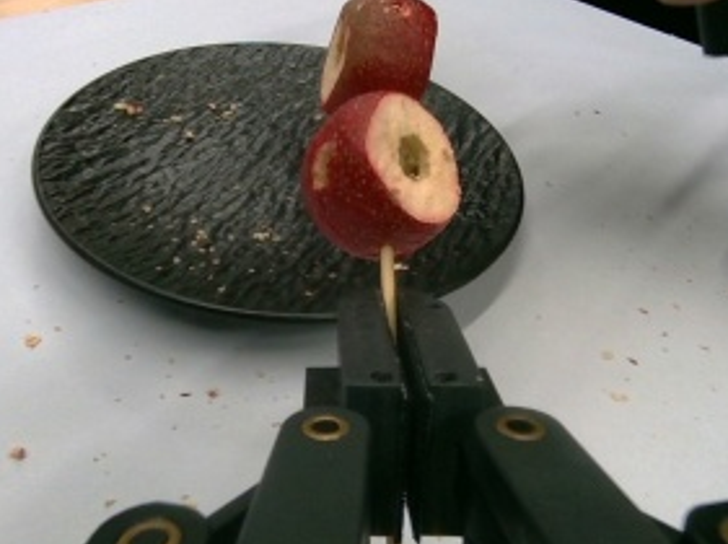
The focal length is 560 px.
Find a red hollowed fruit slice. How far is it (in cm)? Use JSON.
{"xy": [379, 180], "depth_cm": 8.3}
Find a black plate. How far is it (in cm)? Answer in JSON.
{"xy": [169, 182], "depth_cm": 23.9}
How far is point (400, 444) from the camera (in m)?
0.080
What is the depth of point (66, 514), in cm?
15.2
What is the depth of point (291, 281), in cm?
19.9
